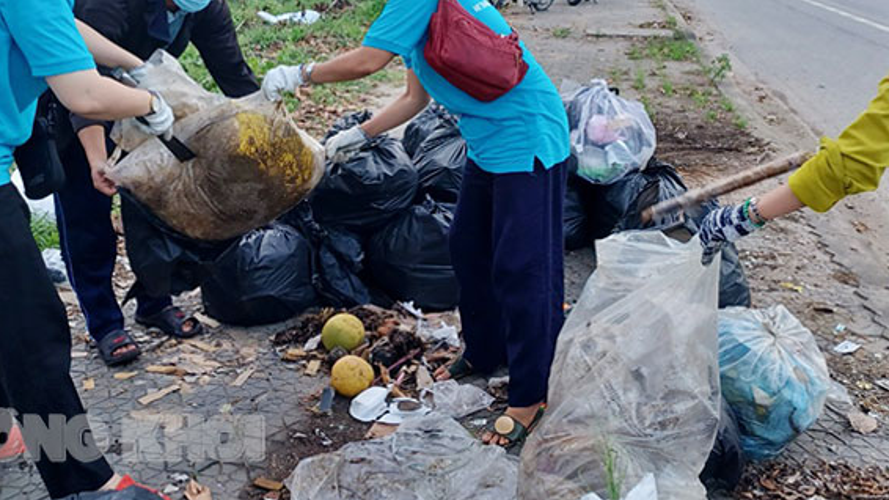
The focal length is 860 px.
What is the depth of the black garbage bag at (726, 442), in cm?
251.6
